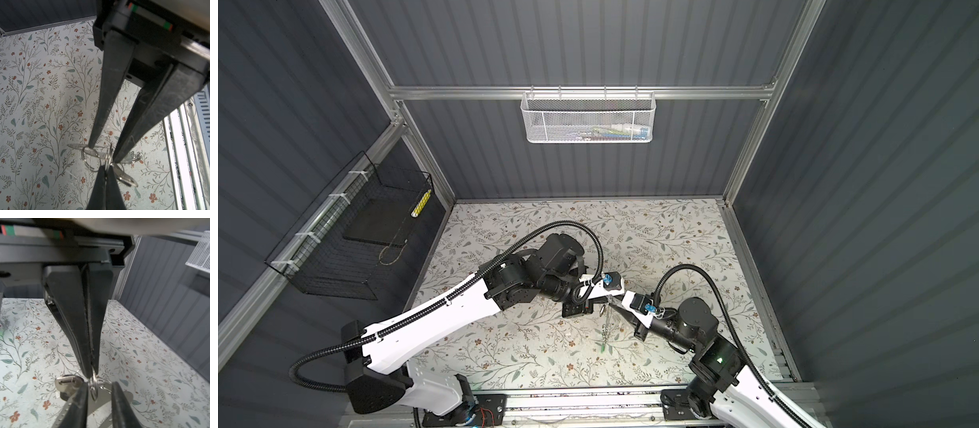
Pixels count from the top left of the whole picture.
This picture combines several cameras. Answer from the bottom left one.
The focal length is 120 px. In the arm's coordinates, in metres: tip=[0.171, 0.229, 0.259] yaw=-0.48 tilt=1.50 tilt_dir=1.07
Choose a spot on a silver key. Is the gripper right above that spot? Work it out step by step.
Silver key: pixel (67, 382)
Spot straight below the gripper: (99, 388)
Offset right in the image ≈ -0.024 m
Offset up in the image ≈ 0.009 m
Image right, in the arm's axes = (cos(yaw), sin(yaw)) = (cos(-0.48), sin(-0.48)) = (0.887, -0.462)
Image up, in the arm's axes = (-sin(yaw), cos(yaw)) = (0.462, 0.887)
Move = offset right × image right + offset up × image up = -0.024 × (0.887, -0.462) + 0.009 × (0.462, 0.887) = (-0.017, 0.019) m
Goal = tip + move = (0.171, 0.229) + (-0.017, 0.019) = (0.154, 0.248) m
Length of the move = √((-0.017)² + 0.019²) = 0.025 m
Lined up (within 0.02 m)? 0.025 ≥ 0.02, so no
